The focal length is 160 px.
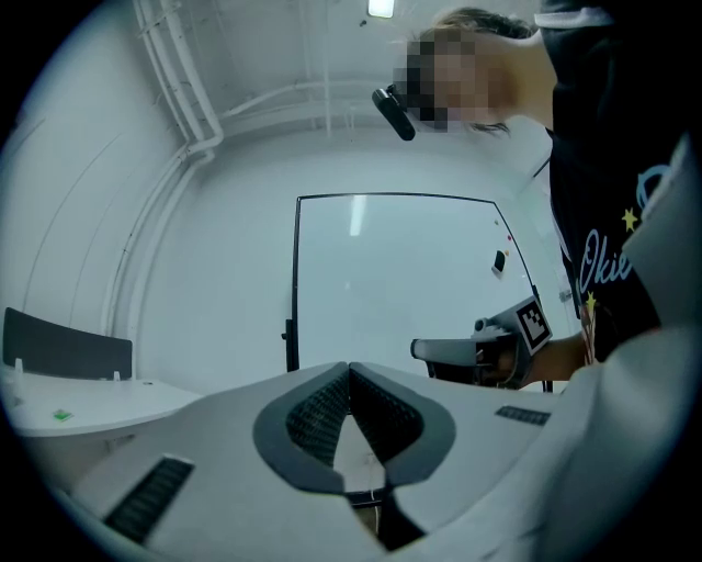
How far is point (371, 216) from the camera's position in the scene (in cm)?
67.6

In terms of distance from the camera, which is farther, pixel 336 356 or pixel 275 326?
pixel 275 326

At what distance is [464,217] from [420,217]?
260mm

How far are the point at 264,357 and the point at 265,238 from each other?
0.747 metres

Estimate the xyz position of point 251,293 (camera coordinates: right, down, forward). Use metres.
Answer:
(-0.593, 0.089, 0.911)

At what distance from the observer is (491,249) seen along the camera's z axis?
0.655m

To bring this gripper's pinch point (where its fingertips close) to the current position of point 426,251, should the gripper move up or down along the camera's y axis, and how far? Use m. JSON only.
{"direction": "up", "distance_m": 0.163}

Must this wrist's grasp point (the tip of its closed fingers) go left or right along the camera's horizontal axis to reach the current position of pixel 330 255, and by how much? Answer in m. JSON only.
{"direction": "left", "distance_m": 0.081}

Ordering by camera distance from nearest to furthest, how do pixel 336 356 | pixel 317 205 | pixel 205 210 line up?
pixel 336 356 < pixel 317 205 < pixel 205 210

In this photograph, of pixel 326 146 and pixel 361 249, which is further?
pixel 326 146

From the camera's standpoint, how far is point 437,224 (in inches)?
26.82

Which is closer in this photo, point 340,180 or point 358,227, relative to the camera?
point 358,227

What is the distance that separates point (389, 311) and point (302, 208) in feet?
1.839

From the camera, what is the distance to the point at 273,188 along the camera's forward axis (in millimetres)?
1192

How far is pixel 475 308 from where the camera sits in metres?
0.557

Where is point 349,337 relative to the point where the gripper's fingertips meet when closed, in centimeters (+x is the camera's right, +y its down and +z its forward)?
(-1.1, 13.6, 40.7)

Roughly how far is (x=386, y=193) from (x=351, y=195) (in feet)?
0.562

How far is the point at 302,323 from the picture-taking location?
52.6cm

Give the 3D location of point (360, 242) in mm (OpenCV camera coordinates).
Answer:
(40, -144, 633)

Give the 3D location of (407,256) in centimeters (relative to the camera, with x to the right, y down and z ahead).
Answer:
(22.3, -8.8, 62.1)

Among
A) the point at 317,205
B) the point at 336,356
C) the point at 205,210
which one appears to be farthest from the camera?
the point at 205,210

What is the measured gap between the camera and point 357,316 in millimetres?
540

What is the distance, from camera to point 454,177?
1.305 m

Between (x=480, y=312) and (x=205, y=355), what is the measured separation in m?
1.463

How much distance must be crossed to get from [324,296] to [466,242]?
0.673 meters

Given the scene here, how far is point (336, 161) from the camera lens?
1.305 meters

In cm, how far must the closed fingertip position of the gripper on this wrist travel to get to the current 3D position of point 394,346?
45.5
